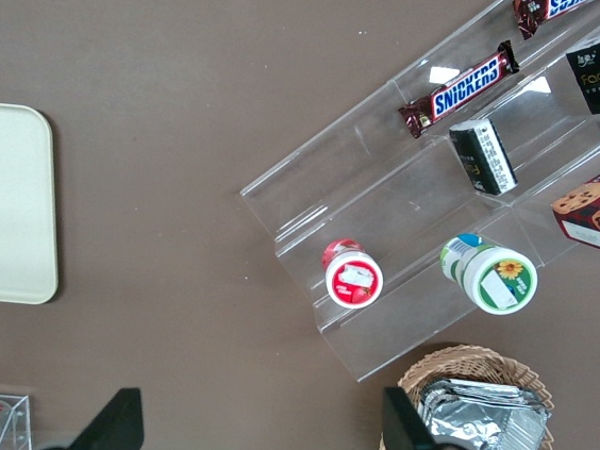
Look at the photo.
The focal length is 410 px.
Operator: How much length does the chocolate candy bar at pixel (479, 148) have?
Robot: close to 7.8 cm
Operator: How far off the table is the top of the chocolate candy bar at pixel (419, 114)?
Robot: It reaches 5.1 cm.
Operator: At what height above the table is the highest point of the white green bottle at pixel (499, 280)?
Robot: Its top is 23.2 cm up.
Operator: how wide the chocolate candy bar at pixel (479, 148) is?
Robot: About 4.1 cm across.
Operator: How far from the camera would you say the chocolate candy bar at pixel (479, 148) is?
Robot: Around 39.5 cm.
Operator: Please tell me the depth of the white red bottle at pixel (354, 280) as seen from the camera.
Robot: 39.4 cm, roughly.
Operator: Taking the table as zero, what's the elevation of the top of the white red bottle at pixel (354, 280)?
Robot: Its top is 17.0 cm up.
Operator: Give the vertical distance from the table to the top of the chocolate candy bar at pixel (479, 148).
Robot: It reaches 14.2 cm.
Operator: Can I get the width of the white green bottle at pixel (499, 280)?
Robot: About 4.9 cm, judging by the image.
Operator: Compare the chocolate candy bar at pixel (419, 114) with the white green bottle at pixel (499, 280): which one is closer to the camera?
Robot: Should be the white green bottle.
